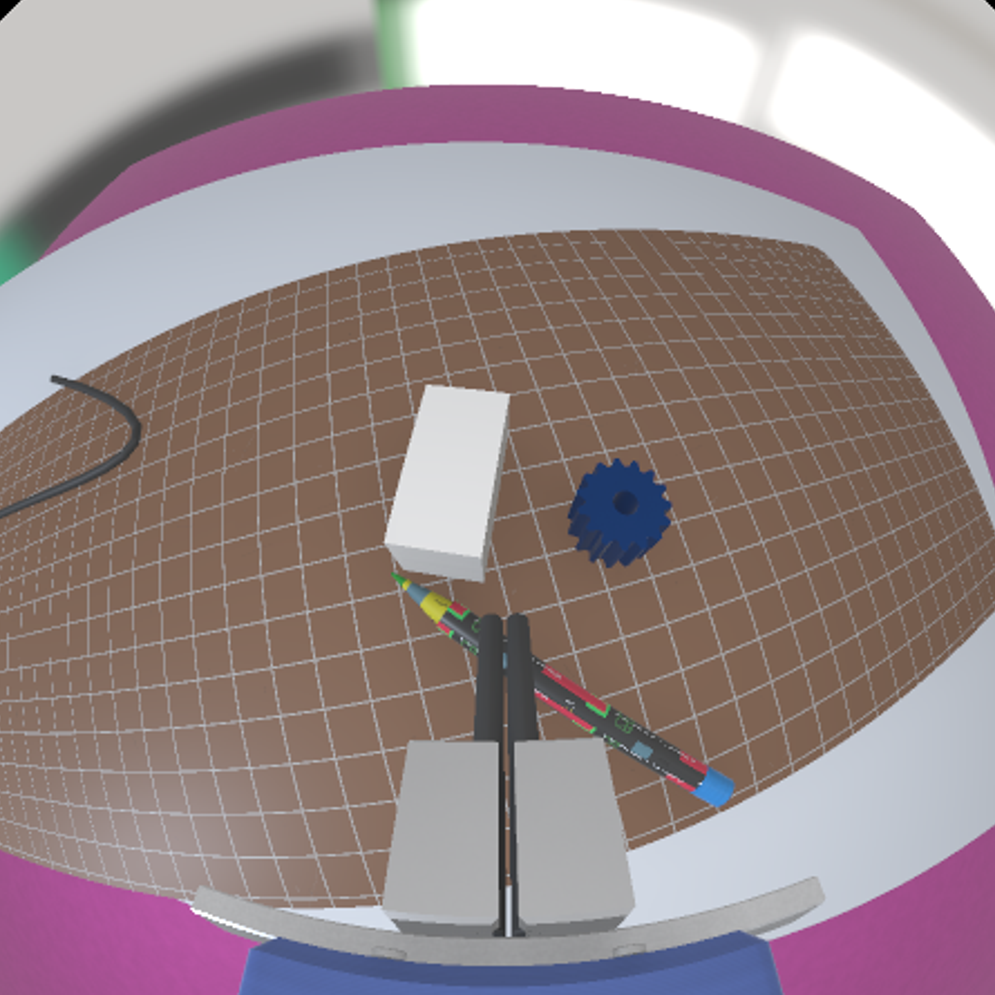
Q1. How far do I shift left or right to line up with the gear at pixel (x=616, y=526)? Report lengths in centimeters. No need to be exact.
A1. right 4 centimeters

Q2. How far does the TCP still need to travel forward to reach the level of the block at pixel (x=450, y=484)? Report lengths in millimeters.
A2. 26 millimeters

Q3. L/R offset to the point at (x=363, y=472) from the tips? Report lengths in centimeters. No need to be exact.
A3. left 5 centimeters

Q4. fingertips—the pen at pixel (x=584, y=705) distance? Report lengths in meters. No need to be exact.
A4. 0.03 meters

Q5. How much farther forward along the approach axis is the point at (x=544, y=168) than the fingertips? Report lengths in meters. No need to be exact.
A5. 0.26 meters

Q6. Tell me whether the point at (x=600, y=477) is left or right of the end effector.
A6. right

